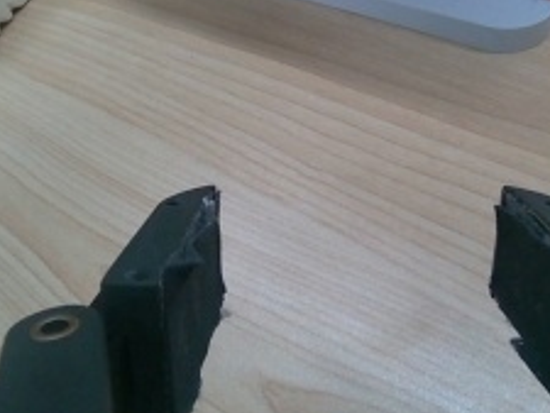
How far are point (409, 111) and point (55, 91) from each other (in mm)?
172

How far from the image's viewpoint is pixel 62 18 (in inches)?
12.25

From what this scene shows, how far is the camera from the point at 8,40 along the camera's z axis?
307mm

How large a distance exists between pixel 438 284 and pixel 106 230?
122mm

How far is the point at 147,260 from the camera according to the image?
2.98 inches

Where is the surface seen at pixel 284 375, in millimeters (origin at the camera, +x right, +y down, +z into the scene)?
(3, 49, 155)

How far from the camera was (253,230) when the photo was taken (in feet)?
0.623

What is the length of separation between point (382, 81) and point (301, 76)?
0.037m

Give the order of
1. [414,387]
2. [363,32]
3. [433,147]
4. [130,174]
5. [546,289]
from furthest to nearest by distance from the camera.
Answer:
1. [363,32]
2. [130,174]
3. [433,147]
4. [414,387]
5. [546,289]

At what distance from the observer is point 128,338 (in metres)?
0.071

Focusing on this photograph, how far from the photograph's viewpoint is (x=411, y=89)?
0.218 metres

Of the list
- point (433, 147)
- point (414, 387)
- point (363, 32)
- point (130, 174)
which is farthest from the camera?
point (363, 32)

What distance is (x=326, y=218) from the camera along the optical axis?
0.187m

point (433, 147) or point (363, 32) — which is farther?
point (363, 32)

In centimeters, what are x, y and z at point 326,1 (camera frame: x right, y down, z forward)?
(2.7, -10.5, 26.8)

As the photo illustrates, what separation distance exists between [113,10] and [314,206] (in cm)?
19.1

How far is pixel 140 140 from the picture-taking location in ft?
0.761

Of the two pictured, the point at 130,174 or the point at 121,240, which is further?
the point at 130,174

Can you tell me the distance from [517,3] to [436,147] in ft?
0.287

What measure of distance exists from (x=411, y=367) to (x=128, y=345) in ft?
0.330

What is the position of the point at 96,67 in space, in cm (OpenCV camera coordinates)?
(-8.9, -7.1, 27.3)

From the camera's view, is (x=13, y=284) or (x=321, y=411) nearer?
(x=321, y=411)

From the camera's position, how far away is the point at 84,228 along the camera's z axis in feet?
0.678
